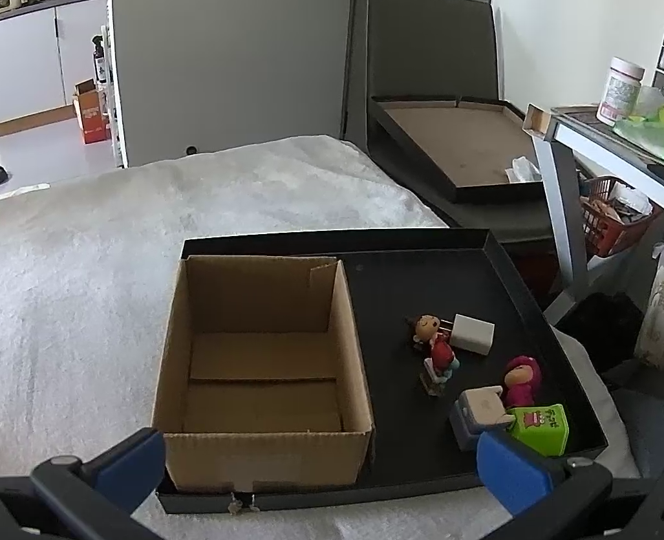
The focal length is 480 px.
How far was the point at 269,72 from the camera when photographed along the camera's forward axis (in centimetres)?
173.8

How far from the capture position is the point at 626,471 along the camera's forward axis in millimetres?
382

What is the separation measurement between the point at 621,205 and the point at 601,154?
0.40m

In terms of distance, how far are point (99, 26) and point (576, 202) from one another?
8.517 feet

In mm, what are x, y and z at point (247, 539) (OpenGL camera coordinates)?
(-65, -205, -324)

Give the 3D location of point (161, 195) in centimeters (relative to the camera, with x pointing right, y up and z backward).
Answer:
(-28.2, 12.8, -76.2)

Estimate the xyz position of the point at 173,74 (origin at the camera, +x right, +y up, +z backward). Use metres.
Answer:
(-0.565, 0.721, -1.585)

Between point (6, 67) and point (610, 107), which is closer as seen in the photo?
point (610, 107)

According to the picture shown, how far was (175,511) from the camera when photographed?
1.080 ft

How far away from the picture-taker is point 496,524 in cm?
34.4

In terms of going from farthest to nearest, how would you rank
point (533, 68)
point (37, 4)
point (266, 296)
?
point (37, 4) > point (533, 68) > point (266, 296)

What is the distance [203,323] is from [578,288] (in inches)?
27.04

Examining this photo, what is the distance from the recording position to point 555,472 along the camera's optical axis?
8.9 centimetres

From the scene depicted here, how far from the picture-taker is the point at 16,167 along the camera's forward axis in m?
1.91

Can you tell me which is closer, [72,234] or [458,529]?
[458,529]

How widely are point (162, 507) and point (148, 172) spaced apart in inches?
25.74

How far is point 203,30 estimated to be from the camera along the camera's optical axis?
153.4 centimetres

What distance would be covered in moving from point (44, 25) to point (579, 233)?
106.93 inches

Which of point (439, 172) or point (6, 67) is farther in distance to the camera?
point (6, 67)

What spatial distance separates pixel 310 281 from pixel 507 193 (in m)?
0.52

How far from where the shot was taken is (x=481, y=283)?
595 millimetres

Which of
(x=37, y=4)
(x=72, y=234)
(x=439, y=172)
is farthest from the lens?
(x=37, y=4)

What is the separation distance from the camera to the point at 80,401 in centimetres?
40.8
